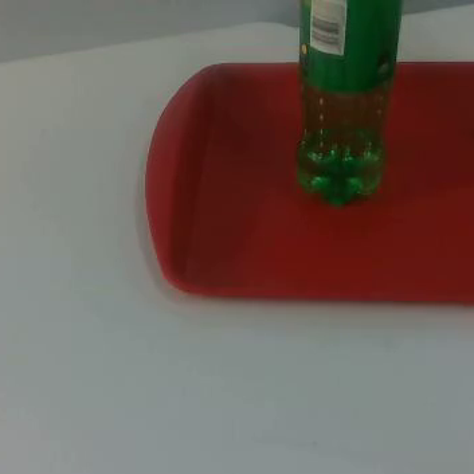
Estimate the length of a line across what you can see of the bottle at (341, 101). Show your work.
Actual span ≈ 5.4 cm
Edges: (302, 100), (387, 103)
Span in the image = √((387 − 302)² + (103 − 100)²) = 85 px
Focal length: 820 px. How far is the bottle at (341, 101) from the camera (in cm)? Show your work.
Depth = focal length × actual span / span in the image = 820 × 5.4 / 85 = 52.1 cm
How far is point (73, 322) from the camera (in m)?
0.523
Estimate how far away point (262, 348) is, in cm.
50.3
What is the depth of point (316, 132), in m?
0.543
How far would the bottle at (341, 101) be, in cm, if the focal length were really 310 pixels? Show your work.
Depth = focal length × actual span / span in the image = 310 × 5.4 / 85 = 19.7 cm
